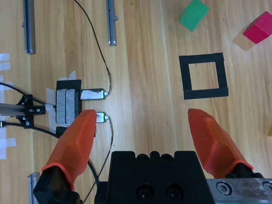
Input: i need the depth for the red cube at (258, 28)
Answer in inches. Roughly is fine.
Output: It's 14 inches away.
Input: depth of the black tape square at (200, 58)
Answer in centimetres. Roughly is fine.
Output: 38 centimetres.
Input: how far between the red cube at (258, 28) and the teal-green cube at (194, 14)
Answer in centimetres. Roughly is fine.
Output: Looks like 14 centimetres.
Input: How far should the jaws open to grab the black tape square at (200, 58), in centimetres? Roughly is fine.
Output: It measures about 10 centimetres.
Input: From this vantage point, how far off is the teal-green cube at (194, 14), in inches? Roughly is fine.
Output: Depth: 14 inches.
